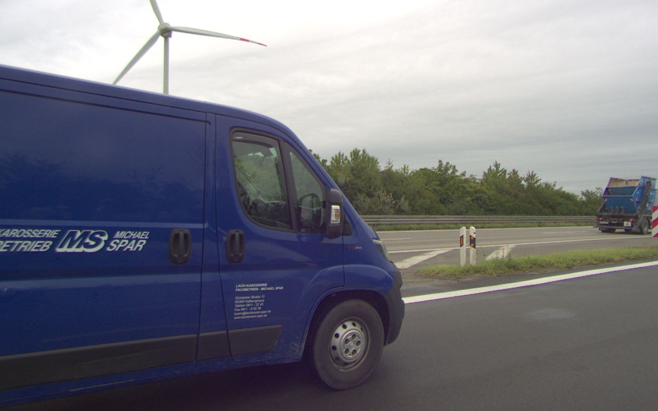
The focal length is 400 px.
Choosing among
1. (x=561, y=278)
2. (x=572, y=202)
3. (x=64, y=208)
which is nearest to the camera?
(x=64, y=208)

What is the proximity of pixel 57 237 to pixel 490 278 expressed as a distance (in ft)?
26.1

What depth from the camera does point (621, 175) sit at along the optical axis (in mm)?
29868

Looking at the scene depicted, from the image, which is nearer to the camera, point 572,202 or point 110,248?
point 110,248

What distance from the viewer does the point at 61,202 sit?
2.07 meters

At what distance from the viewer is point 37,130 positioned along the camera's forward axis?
7.07 ft

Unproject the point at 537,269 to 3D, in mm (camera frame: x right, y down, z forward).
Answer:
(4977, 1476, 9836)

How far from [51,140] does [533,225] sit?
3389cm

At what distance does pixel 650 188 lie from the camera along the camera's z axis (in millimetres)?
28922

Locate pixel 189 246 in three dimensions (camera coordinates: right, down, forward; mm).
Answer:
(-1008, 285, 2853)

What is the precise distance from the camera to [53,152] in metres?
2.28

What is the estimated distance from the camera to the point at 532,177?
1902 inches

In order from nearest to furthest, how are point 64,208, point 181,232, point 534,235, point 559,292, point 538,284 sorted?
point 64,208, point 181,232, point 559,292, point 538,284, point 534,235

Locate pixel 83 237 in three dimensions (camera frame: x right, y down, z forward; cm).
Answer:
(-142, 18, 227)

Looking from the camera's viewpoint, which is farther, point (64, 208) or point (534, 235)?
point (534, 235)

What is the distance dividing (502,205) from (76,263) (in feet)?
129

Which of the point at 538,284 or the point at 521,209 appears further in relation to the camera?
the point at 521,209

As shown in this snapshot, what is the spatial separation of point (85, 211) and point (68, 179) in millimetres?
215

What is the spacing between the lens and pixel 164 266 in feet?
8.45

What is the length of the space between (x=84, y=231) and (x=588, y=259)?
504 inches

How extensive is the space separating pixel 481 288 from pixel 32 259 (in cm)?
707

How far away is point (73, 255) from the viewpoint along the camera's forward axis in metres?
2.25

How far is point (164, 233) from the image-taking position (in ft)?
8.67
